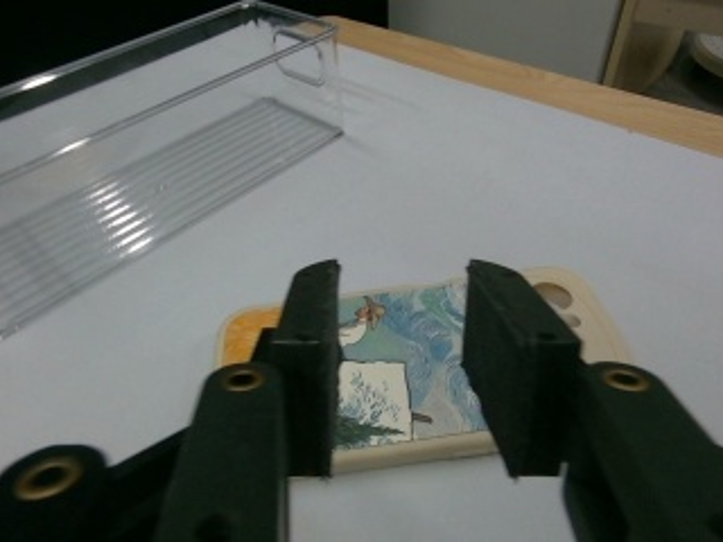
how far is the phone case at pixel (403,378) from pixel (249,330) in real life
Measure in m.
Around 0.071 meters.
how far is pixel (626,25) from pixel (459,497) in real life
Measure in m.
Around 1.395 meters.
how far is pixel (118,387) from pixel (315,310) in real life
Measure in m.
Around 0.170 meters.
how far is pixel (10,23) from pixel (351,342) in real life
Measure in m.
Around 1.060 meters.
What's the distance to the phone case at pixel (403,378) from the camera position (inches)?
It's 7.6 inches away.
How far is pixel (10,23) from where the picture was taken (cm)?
About 89.6 centimeters from the camera.
